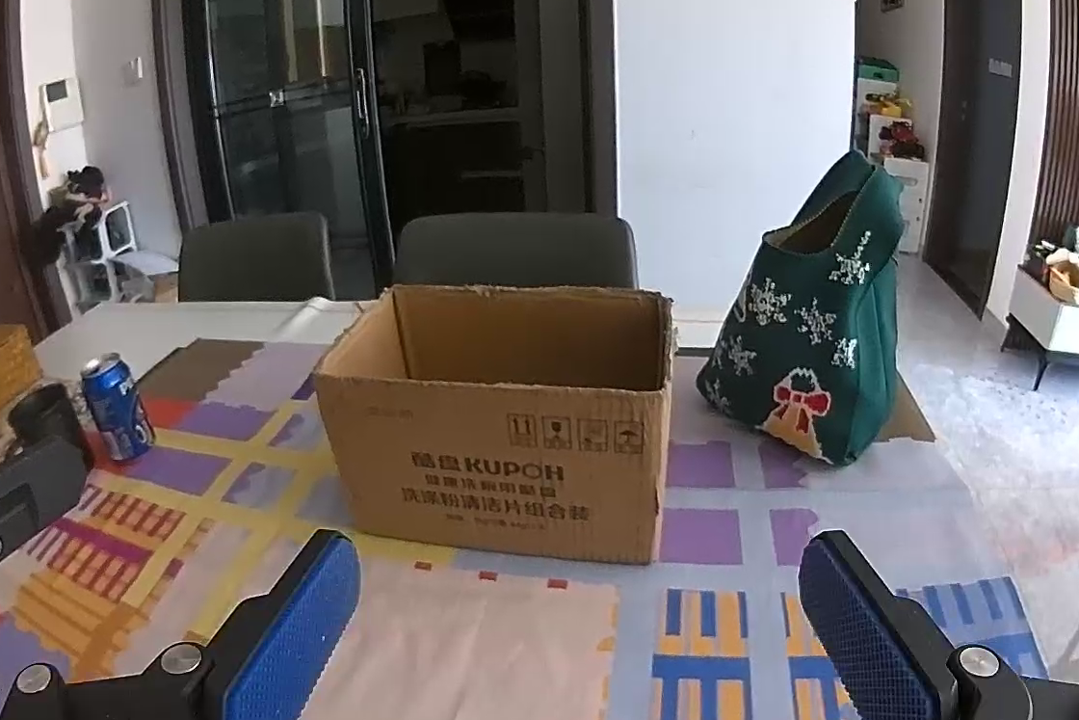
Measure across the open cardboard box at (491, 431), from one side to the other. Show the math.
Real span: about 20.6 cm
Opposite edges: (487, 551), (496, 285)
Span in pixels = sqrt((496 - 487)^2 + (551 - 285)^2) = 266 px
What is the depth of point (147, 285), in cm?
169.0
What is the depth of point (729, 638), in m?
0.344
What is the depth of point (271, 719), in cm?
7.0
